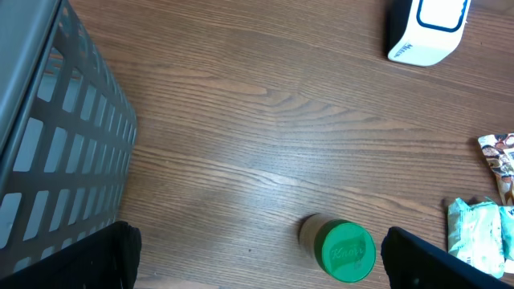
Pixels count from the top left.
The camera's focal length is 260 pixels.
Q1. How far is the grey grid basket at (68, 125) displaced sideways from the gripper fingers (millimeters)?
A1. Left 112 mm

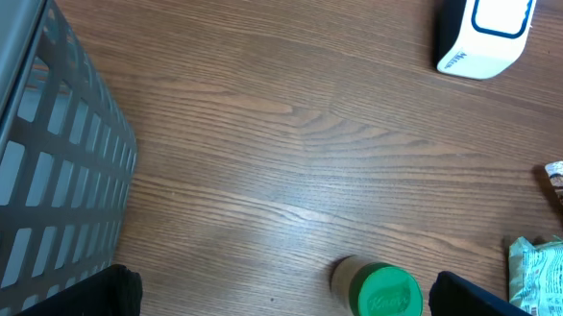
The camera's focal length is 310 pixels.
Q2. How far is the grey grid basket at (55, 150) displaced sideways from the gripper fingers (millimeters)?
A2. Left 112 mm

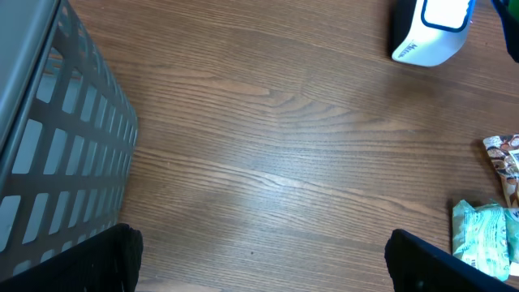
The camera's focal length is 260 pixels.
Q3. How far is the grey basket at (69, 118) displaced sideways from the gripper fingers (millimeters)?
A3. Left 111 mm

